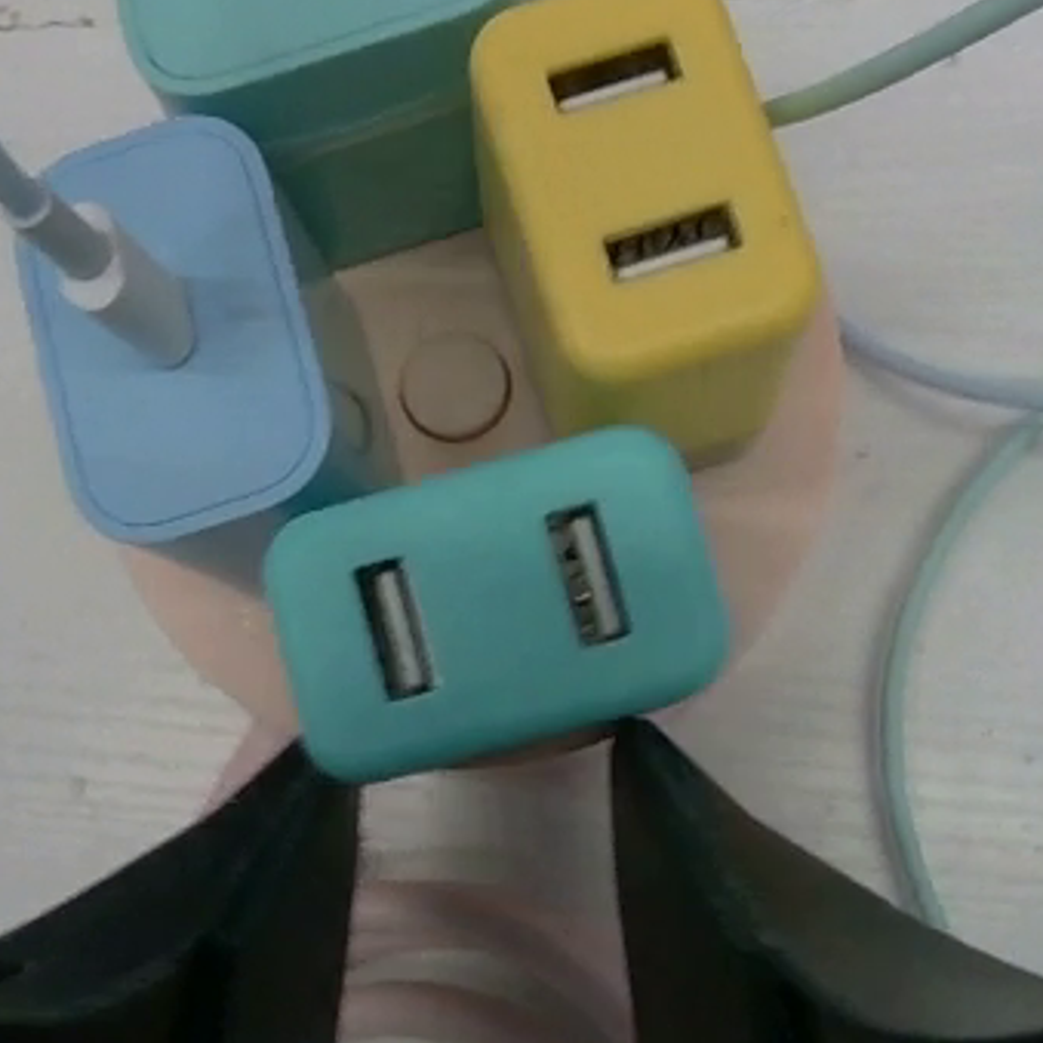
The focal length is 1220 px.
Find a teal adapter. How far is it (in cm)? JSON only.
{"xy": [527, 598], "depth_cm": 10.9}
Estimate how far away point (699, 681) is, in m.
0.11
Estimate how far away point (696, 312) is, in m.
0.11
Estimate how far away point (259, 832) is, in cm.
10.5
